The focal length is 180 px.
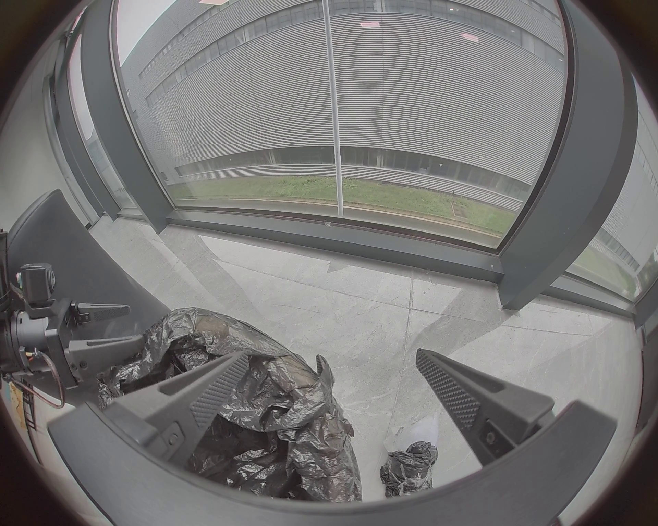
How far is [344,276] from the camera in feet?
1.48

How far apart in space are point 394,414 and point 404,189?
18.57 inches

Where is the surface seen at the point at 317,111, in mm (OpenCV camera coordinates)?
(-23, -325, 310)

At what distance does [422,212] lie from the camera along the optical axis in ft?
1.36

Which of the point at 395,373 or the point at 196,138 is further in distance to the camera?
the point at 196,138

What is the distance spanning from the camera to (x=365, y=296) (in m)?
0.41

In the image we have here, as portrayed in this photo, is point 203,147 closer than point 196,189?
Yes

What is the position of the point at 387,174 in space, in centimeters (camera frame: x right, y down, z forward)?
(13.7, -20.6, 37.6)

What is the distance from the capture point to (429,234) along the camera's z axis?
448 millimetres

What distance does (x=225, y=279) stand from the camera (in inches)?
19.05

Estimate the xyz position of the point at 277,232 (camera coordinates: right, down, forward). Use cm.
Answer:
(-15.5, -9.7, 52.7)

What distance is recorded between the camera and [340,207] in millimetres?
487

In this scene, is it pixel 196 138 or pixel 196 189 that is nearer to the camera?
pixel 196 138

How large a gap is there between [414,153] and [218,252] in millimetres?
643

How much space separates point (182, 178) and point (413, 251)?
2.995 ft

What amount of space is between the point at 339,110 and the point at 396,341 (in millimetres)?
491

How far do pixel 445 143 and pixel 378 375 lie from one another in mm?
476

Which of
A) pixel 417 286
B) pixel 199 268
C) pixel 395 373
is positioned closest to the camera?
pixel 395 373

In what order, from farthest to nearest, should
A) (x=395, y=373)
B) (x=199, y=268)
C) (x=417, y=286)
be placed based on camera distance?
(x=199, y=268)
(x=417, y=286)
(x=395, y=373)

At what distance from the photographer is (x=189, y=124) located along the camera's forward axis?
1.257 feet

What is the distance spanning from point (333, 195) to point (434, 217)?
0.27 metres

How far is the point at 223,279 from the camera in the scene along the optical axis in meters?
0.48

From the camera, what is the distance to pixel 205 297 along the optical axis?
1.475 feet
